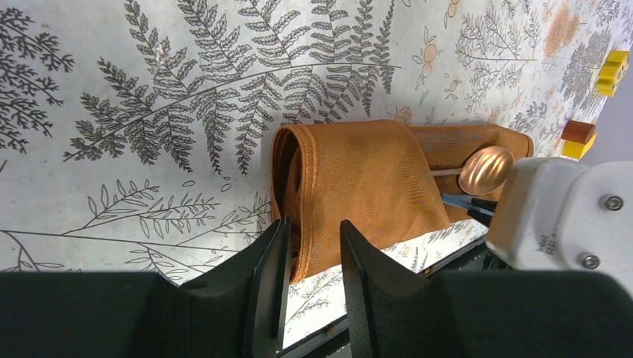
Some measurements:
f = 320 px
How far back from the lens is the spot at (118,217)?
(1) 3 inches (2) 11 inches (3) 7 inches (4) 5 inches
(4)

which is deeper the spot at (549,74) or the spot at (298,57)
(1) the spot at (549,74) (2) the spot at (298,57)
(1)

Distance of the spot at (366,313) from the lens?
(1) 6 inches (2) 3 inches
(2)

